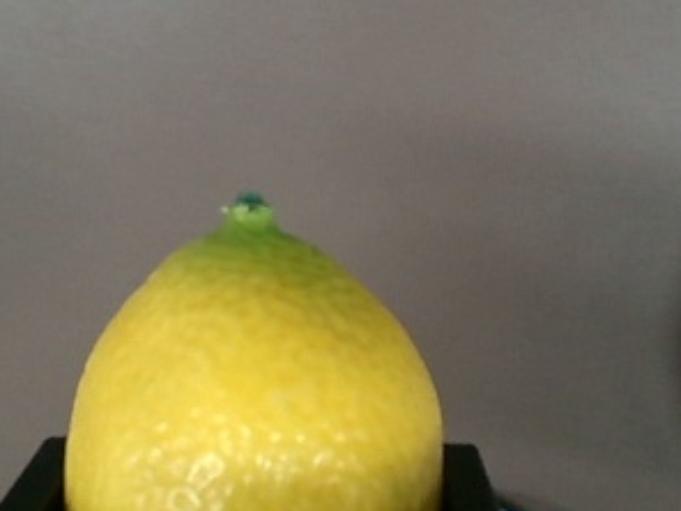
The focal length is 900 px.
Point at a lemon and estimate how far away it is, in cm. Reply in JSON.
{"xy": [254, 466], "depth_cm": 11.9}
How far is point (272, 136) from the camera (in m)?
0.36
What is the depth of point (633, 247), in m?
0.36
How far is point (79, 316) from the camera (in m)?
0.37
